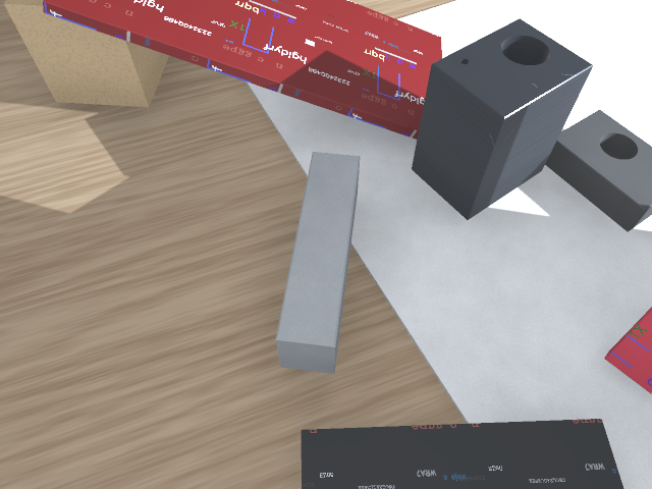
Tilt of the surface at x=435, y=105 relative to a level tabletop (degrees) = 90
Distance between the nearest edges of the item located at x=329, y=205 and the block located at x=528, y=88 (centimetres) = 3.7
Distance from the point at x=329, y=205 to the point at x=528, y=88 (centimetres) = 10.5
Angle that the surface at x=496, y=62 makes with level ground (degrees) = 0
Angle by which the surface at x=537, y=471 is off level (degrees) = 0
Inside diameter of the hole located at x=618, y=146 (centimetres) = 2.0
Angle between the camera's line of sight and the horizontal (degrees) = 56
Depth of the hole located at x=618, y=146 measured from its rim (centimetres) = 1.4
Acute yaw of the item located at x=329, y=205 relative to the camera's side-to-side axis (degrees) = 83
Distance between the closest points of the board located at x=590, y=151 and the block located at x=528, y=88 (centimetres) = 0.5
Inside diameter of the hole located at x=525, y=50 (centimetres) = 2.3
